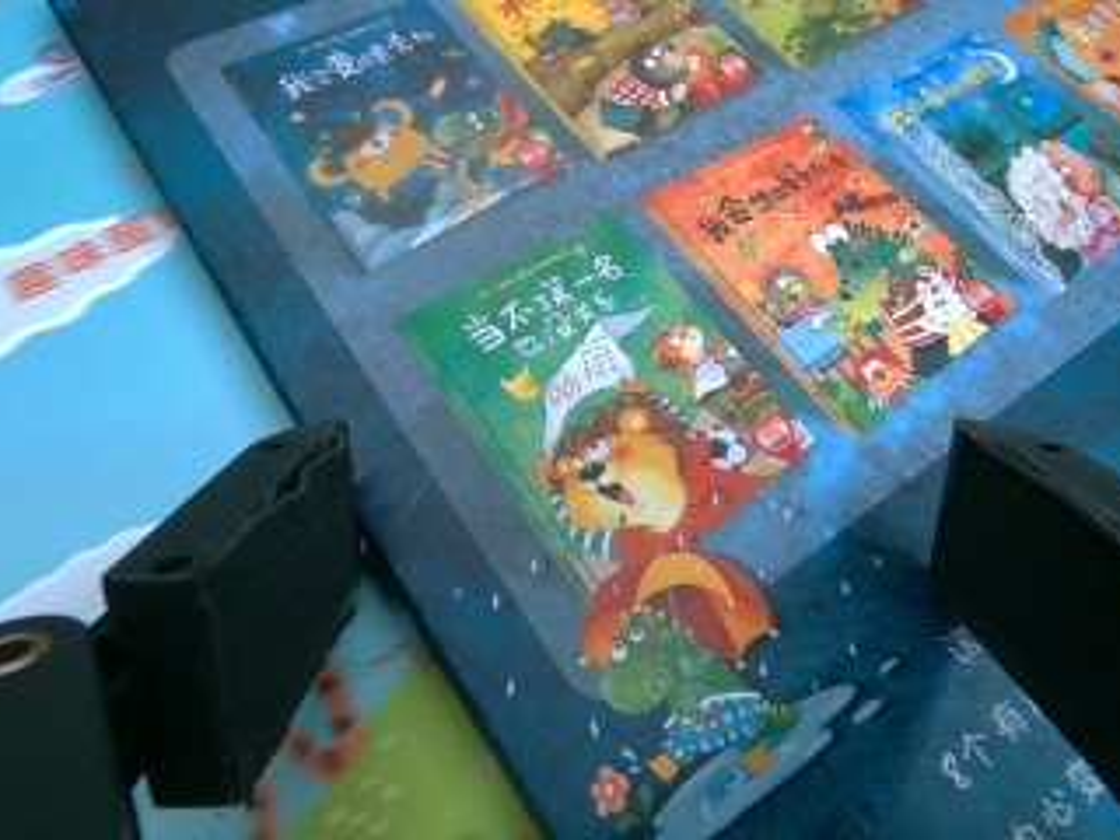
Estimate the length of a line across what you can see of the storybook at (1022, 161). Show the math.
Real span ≈ 5.2 cm
Endpoints: (910, 60), (1115, 246)
Span in the image = sqrt((1115 - 910)^2 + (246 - 60)^2) = 277 px
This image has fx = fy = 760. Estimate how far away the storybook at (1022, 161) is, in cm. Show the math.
Distance from the camera = focal length * real span / span in the image = 760 * 5.2 / 277 = 14.3 cm
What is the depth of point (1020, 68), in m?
0.150
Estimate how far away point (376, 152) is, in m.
0.129
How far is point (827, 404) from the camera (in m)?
0.107
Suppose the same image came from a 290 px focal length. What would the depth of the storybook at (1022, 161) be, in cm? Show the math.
Distance from the camera = focal length * real span / span in the image = 290 * 5.2 / 277 = 5.4 cm
